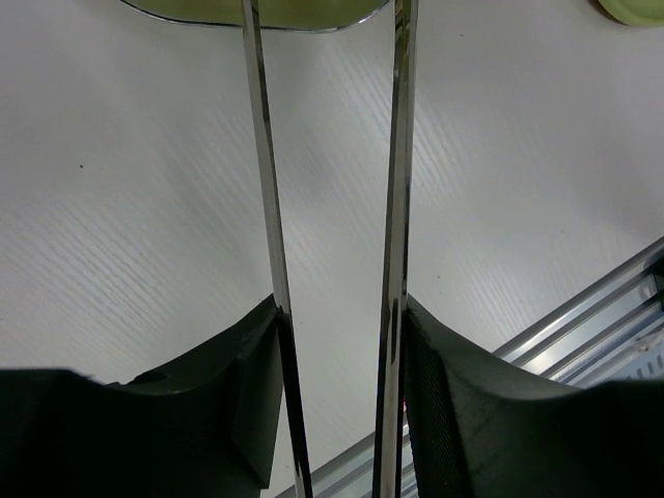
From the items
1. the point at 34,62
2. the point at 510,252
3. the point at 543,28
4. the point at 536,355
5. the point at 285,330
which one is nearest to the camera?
the point at 285,330

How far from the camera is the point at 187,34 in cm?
18.1

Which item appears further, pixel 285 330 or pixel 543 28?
pixel 543 28

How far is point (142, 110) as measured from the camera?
188 mm

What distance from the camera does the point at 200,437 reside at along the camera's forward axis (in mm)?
61

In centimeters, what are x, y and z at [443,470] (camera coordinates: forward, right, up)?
(7.7, 2.0, -4.3)

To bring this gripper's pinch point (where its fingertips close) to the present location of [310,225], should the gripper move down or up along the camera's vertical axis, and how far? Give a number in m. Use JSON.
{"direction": "up", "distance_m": 0.033}

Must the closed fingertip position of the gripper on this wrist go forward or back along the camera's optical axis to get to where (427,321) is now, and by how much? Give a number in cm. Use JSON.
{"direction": "back", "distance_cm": 3.7}

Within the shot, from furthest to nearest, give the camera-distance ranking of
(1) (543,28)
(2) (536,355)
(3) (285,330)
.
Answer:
(2) (536,355) → (1) (543,28) → (3) (285,330)

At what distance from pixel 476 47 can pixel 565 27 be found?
5.6cm

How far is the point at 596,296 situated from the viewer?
0.304m

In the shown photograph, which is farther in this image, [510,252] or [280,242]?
[510,252]

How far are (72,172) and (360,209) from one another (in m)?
0.146

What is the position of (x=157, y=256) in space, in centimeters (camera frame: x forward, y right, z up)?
(21.4, -9.5, -0.4)

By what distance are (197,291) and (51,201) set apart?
0.082m

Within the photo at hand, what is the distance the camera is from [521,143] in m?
0.242

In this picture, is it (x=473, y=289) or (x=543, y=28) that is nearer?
(x=543, y=28)

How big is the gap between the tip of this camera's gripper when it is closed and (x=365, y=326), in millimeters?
118

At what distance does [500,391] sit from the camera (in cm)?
5.9

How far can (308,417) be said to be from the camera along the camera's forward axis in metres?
0.277

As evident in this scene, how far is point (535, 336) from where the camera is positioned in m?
0.304

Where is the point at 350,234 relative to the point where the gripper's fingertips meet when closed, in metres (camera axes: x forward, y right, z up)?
(0.087, 0.006, 0.028)

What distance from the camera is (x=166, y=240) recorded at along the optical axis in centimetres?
21.2

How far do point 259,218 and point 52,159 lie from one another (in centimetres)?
10.0

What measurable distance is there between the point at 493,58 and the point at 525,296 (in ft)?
0.527

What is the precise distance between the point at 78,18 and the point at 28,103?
1.70 inches

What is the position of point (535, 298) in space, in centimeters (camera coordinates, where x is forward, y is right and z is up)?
(29.0, 14.3, -3.5)
